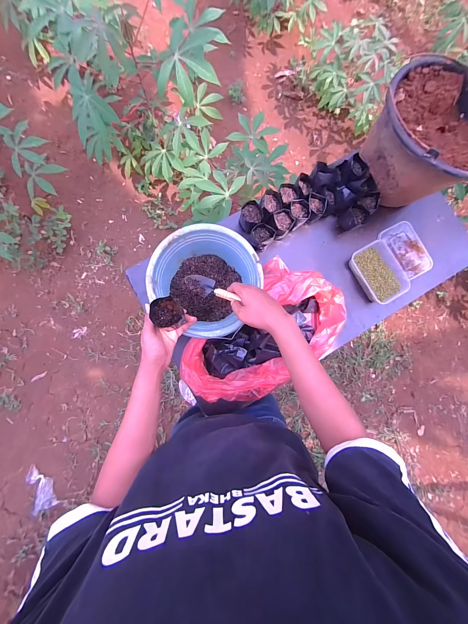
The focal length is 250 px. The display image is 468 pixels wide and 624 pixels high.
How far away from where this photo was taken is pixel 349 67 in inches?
55.09

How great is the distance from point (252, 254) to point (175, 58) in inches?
31.26

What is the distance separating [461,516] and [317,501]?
77.13 inches

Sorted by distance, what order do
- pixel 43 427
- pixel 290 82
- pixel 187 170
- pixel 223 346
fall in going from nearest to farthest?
1. pixel 223 346
2. pixel 187 170
3. pixel 43 427
4. pixel 290 82

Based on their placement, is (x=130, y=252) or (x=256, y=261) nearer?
(x=256, y=261)

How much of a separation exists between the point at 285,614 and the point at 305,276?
1.826ft

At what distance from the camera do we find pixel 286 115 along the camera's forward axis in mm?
1590

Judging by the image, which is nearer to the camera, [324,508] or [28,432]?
[324,508]

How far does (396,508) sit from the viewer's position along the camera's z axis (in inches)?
10.01

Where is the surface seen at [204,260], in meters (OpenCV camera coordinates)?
(-0.079, -0.136, 0.670)

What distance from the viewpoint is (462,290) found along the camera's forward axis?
1.54 m

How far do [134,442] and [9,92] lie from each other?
2065 mm

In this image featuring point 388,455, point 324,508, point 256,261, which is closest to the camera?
point 324,508

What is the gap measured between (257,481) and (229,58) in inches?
89.46

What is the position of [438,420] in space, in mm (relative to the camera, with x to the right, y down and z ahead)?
(1197, 634, 1486)

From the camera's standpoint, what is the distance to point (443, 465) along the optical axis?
58.35 inches

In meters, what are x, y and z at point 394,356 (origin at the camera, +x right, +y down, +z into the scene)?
(0.947, 0.261, 1.497)

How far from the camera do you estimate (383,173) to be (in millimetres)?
694

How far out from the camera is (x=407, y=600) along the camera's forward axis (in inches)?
6.68

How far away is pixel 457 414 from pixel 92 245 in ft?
7.66

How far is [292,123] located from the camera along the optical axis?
156.6cm

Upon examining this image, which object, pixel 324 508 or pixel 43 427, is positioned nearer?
pixel 324 508

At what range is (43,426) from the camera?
132.8 cm
